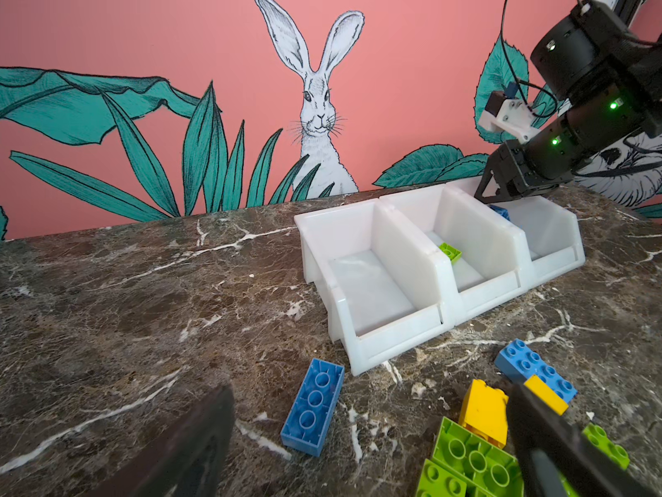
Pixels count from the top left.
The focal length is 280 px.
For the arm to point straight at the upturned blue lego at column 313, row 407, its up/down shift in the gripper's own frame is 132 millimetres down.
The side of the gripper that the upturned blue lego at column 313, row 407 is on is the left.
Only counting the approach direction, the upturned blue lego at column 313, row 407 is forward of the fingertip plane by 88 millimetres.
